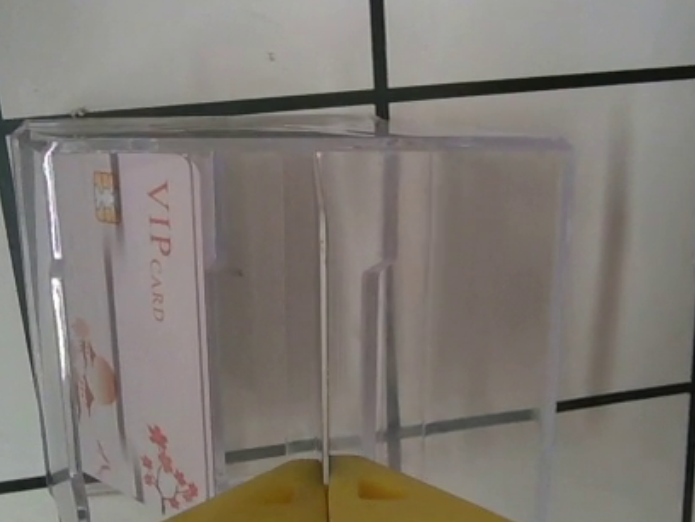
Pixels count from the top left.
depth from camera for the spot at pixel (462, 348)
about 20.2 centimeters
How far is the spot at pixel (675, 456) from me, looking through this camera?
about 23.0 centimeters
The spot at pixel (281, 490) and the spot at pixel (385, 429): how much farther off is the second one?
about 12.3 centimeters
